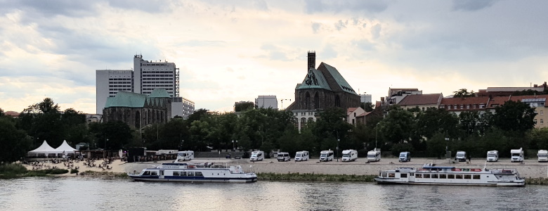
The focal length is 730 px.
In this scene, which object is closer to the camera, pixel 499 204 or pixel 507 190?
pixel 499 204

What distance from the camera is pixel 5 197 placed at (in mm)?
68375

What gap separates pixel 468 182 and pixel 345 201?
21.1 metres

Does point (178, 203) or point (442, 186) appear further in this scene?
point (442, 186)

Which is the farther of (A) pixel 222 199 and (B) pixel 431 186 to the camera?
(B) pixel 431 186

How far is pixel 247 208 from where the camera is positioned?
199 feet

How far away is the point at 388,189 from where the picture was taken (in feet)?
245

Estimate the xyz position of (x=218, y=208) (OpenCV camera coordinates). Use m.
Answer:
(-4.69, 8.64, 61.00)

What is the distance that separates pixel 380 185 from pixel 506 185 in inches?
522

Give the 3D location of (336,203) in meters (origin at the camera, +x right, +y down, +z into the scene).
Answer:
(5.39, 8.40, 62.31)

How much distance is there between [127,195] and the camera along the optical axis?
70500 millimetres

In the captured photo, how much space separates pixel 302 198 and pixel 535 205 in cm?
2004

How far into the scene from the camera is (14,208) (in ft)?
199

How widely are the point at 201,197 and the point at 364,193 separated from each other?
51.9 feet

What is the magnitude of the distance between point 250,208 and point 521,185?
105 feet

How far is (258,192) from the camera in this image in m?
72.7

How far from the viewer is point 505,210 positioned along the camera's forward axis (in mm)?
56812

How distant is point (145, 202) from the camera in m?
64.9

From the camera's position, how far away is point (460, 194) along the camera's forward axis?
70.2 m

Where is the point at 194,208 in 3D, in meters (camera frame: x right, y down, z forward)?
(-6.64, 8.65, 61.09)

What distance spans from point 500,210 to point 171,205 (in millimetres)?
27172
